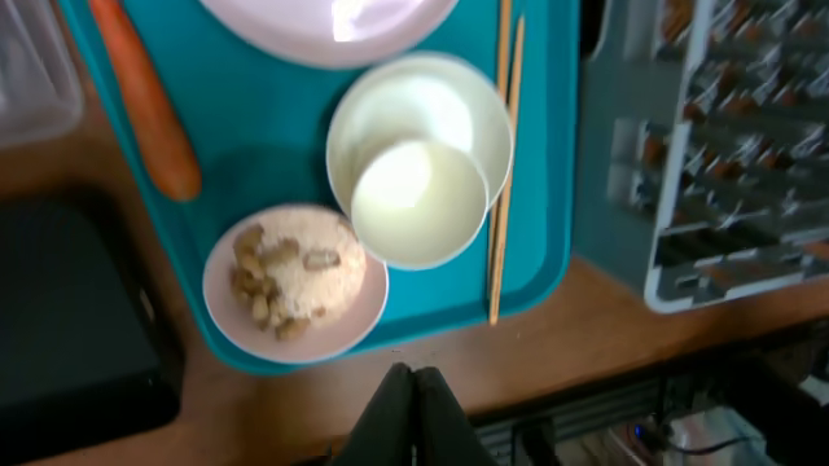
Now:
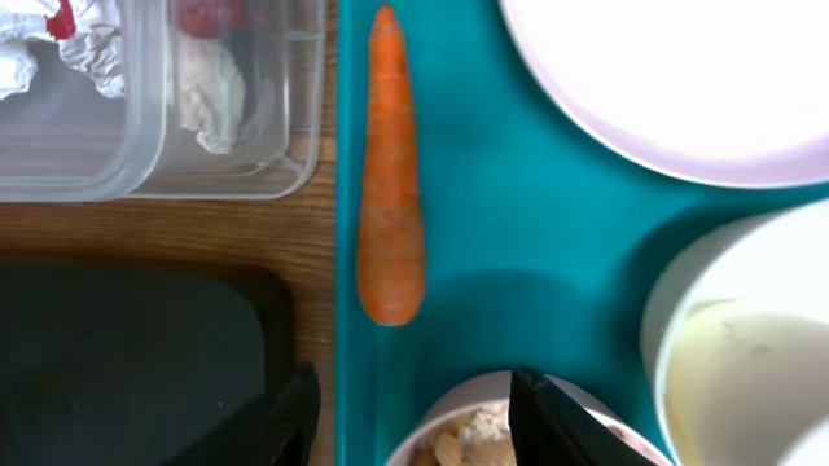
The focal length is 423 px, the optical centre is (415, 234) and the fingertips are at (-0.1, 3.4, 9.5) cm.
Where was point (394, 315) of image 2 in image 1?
[186, 193]
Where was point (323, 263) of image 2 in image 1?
[121, 172]
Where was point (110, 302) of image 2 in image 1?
out of view
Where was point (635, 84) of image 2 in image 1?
out of view
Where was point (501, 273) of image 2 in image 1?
[249, 147]
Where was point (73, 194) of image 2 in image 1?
out of view
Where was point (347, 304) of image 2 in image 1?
[150, 194]
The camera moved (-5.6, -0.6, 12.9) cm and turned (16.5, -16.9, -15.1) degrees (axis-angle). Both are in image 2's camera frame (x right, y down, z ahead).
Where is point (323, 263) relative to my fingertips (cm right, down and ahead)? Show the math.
In image 1: (121, 172)
Lens distortion: small, but there's too little parallax to triangulate reliably
Estimated depth ≈ 19.9 cm
Right of the camera = (x − centre x) × depth ÷ focal length = (323 − 415) × 19.9 ÷ 423 = -4.3 cm
Down from the camera = (y − centre y) × depth ÷ focal length = (263 − 234) × 19.9 ÷ 423 = 1.4 cm
From the fingertips = (right, down, depth) − fingertips = (-4.3, 1.4, 19.9) − (-0.1, 3.4, 9.5) = (-4.2, -2.0, 10.4) cm
Between the fingers? no
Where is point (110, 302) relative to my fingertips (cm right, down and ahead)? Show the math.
In image 1: out of view, so can't triangulate
Estimated depth ≈ 21.5 cm
Right of the camera ≈ -15.7 cm
Down from the camera ≈ 3.5 cm
From the fingertips = (right, down, depth) − fingertips = (-15.7, 3.5, 21.5) − (-0.1, 3.4, 9.5) = (-15.6, 0.1, 12.0) cm
Between the fingers? no
